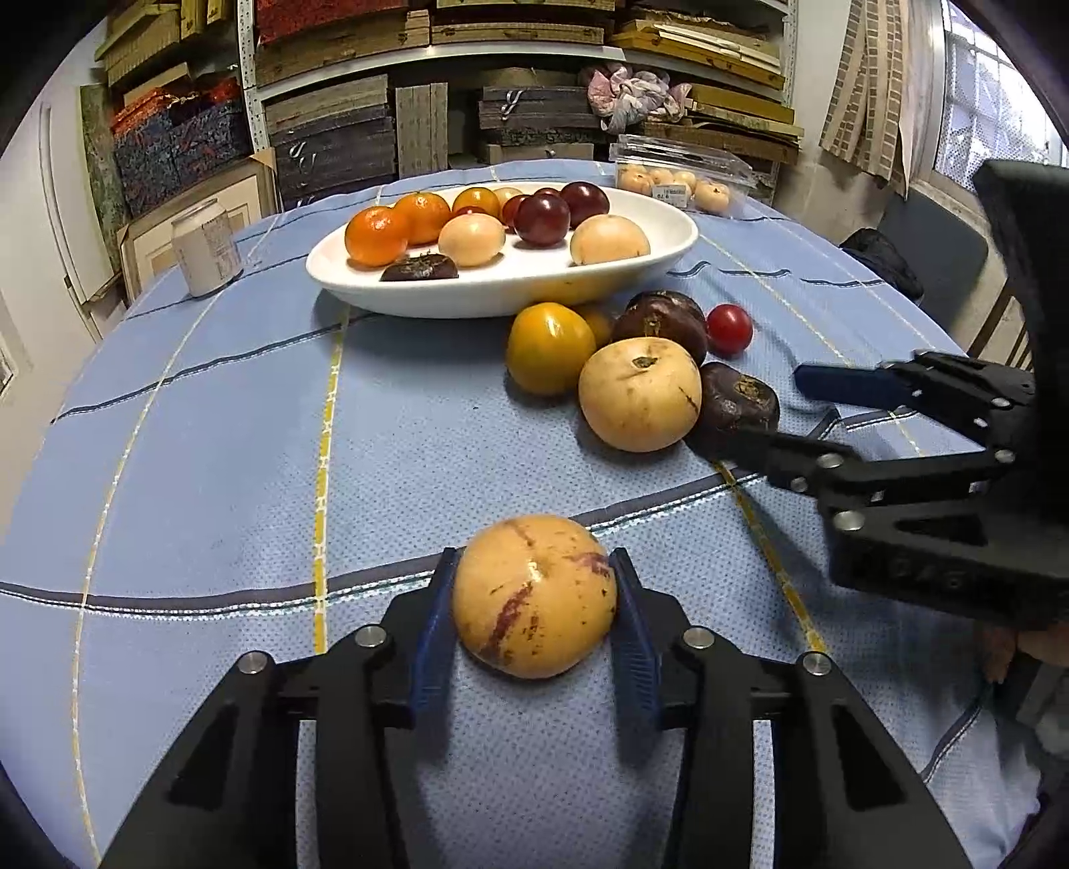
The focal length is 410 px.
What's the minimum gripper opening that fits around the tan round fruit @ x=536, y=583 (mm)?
41 mm
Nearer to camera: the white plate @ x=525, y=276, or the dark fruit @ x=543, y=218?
I'd say the white plate.
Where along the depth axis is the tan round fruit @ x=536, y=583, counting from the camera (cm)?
That's 9.1 cm.
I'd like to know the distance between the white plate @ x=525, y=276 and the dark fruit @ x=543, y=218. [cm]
Straight line: 12.2 cm.
